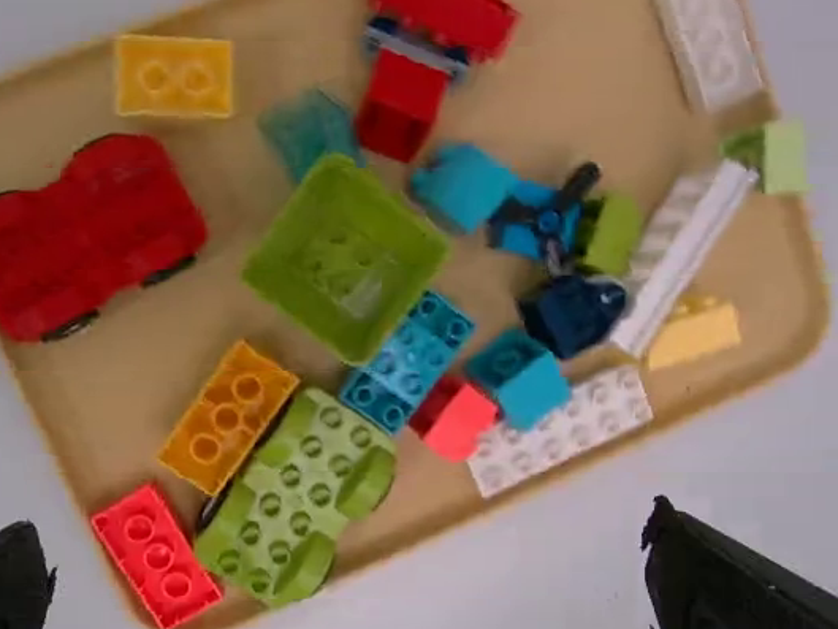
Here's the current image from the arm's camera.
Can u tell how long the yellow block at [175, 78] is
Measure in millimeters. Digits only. 48
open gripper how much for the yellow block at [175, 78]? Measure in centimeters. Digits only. 3.3
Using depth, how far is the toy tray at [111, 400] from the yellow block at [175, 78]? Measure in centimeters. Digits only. 14.5
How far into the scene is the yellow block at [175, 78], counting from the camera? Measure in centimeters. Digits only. 25.8
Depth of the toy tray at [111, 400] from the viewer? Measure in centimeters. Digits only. 28.6
